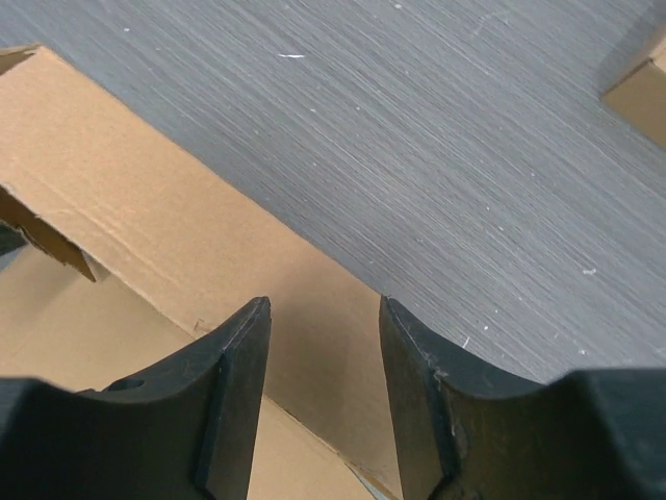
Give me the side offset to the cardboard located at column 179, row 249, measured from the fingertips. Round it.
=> 6 cm to the left
